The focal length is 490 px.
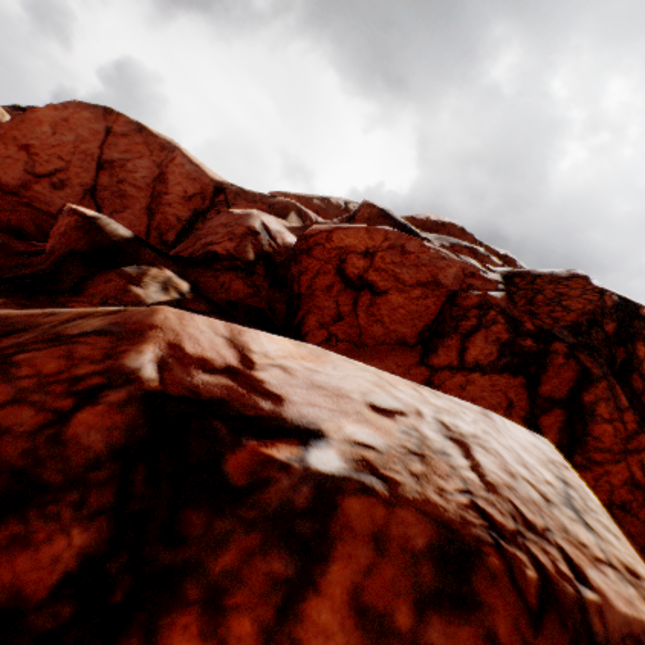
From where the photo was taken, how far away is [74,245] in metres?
15.3

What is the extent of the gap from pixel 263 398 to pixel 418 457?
1.65 m

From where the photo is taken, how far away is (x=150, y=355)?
4830mm

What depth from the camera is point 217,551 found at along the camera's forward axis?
388 cm

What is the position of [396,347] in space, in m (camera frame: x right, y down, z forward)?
(2.17, 0.67, 14.20)

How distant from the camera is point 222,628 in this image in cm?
372

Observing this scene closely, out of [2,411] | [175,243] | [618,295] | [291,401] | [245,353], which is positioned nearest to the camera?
[2,411]

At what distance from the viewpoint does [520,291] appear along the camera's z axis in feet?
51.7

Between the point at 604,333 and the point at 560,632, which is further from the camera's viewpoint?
the point at 604,333

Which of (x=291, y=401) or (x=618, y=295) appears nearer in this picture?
(x=291, y=401)

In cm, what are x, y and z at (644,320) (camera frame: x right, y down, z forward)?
(1023, -11, 1516)

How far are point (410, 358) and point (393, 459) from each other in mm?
9110

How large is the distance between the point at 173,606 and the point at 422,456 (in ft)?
8.37

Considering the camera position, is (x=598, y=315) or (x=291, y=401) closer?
(x=291, y=401)

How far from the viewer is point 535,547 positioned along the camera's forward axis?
4427 mm

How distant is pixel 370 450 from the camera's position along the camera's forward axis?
479cm

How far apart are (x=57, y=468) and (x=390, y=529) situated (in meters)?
2.55

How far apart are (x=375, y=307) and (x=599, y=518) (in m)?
9.31

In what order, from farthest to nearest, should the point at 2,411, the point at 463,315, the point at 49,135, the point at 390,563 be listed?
the point at 49,135
the point at 463,315
the point at 2,411
the point at 390,563

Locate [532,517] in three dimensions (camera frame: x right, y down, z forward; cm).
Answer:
(210, 191, 499)

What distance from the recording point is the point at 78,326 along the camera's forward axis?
218 inches

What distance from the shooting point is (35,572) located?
3662 millimetres

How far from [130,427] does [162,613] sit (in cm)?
135
